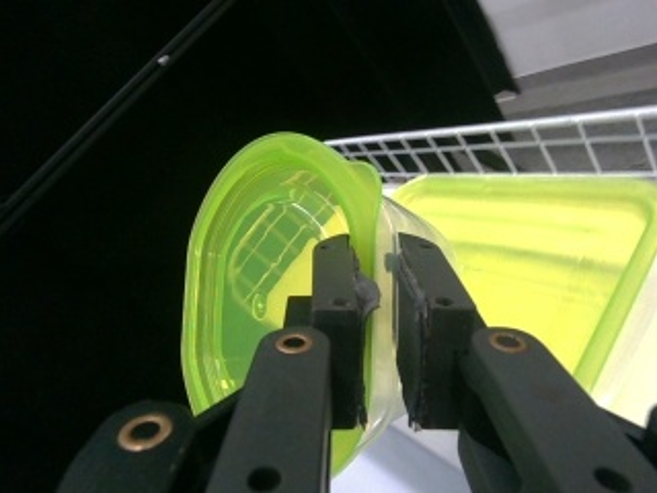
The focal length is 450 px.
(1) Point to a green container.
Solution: 259,255
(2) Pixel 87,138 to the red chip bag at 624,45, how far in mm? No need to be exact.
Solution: I don't see any red chip bag in this image.
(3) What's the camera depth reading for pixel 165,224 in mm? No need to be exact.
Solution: 1186 mm
